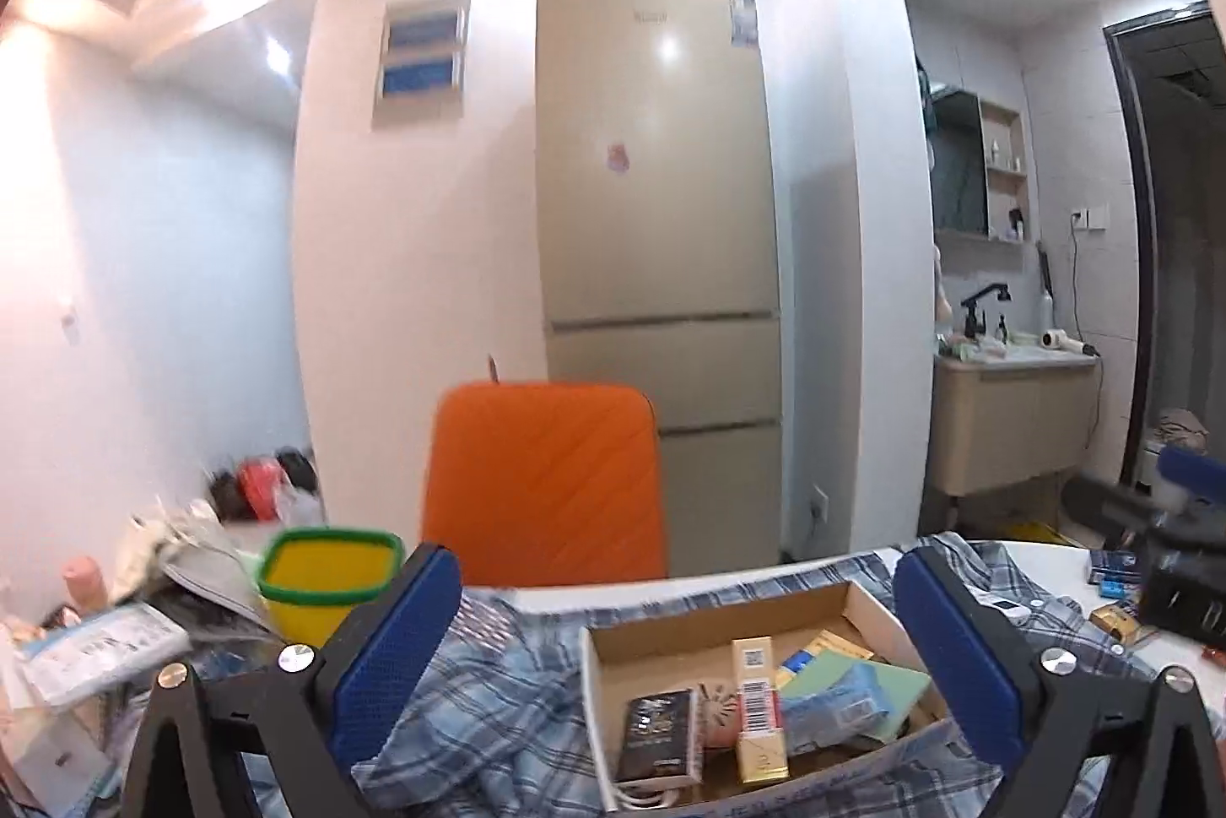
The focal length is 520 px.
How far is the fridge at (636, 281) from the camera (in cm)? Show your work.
Physical size ≈ 51.2 cm
Endpoints: (542, 287), (777, 273)
Apparent size = √((777 − 542)² + (287 − 273)²) = 235 px
Depth = focal length × physical size ÷ apparent size = 520 × 51.2 ÷ 235 = 113.3 cm
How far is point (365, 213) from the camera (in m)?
1.384
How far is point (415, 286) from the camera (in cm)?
146.6
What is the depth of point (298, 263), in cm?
136.7
